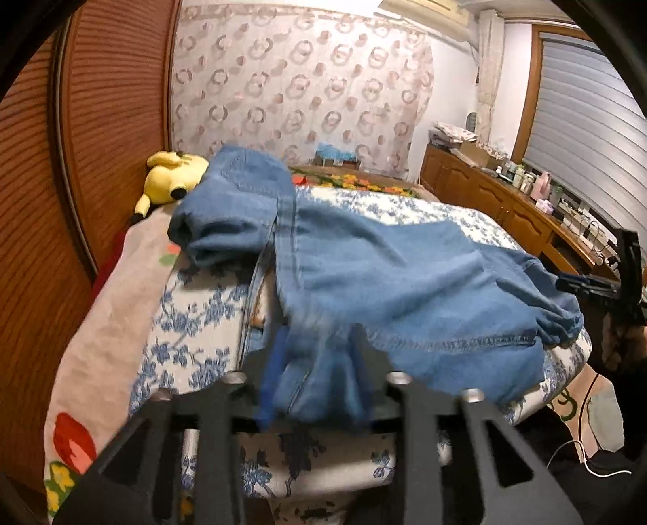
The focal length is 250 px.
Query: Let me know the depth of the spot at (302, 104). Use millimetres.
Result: 1686
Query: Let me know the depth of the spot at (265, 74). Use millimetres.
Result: 1464
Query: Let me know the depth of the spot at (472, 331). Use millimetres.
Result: 185
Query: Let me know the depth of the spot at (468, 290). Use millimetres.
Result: 240
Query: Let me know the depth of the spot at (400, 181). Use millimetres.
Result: 1538
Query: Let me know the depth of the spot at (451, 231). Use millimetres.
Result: 329
